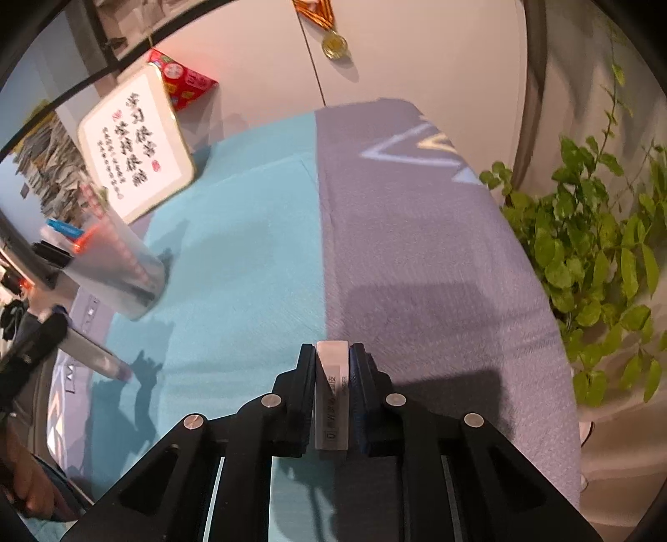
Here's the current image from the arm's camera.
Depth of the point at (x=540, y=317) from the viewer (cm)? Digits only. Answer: 12.3
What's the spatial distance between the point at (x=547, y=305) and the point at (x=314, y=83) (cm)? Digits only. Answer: 61.3
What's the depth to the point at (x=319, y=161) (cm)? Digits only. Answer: 26.6
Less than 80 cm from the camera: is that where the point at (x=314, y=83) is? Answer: Yes.
